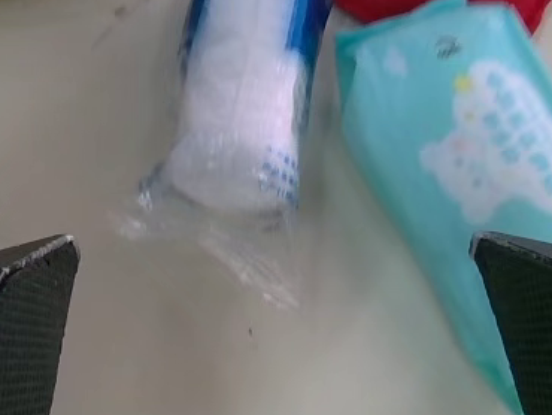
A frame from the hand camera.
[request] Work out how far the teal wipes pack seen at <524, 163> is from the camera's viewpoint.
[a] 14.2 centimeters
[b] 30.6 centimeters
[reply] [a] 14.2 centimeters
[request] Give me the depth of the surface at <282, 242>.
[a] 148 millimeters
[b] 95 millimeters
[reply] [a] 148 millimeters
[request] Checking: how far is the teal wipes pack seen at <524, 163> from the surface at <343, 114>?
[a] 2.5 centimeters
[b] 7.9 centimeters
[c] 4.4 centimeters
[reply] [c] 4.4 centimeters
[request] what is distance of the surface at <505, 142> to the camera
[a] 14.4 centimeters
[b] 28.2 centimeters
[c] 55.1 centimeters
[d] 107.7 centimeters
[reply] [a] 14.4 centimeters
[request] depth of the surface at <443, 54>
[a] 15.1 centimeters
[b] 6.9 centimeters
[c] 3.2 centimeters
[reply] [a] 15.1 centimeters
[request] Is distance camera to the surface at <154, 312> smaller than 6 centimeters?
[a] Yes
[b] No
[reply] [b] No
